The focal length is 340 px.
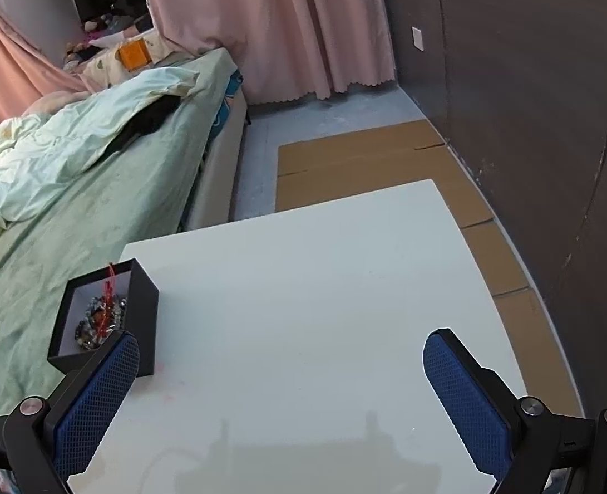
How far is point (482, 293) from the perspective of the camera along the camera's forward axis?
11.08 inches

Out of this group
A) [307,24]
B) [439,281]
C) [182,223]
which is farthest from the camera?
[307,24]

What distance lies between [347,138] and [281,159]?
0.292 metres

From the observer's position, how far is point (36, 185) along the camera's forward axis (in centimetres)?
66.4

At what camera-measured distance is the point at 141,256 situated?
1.434 feet

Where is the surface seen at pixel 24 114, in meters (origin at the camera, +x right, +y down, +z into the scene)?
(-1.498, -0.710, 1.292)

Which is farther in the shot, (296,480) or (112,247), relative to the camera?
(112,247)

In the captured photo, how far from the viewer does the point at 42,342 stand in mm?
359

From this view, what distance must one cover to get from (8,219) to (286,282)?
2.716ft

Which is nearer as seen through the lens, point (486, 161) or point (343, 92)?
point (486, 161)

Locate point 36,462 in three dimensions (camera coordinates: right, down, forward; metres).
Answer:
(-0.051, 0.043, 0.041)

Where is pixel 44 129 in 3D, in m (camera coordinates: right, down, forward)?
(-1.027, -0.465, 1.021)

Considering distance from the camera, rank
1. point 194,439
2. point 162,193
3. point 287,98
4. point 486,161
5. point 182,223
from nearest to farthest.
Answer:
point 194,439, point 162,193, point 182,223, point 486,161, point 287,98

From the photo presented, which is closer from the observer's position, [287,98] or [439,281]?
[439,281]

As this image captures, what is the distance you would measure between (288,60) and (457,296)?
156.8 centimetres

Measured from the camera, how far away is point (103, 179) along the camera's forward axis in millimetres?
672

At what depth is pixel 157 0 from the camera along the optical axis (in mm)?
1121

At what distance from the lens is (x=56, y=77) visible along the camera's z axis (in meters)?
1.406

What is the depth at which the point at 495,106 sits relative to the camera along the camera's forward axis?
29.49 inches

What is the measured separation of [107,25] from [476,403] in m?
2.889

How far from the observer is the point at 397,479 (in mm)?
199

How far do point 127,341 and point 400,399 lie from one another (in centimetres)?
21.7

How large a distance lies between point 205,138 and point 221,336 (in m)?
0.749
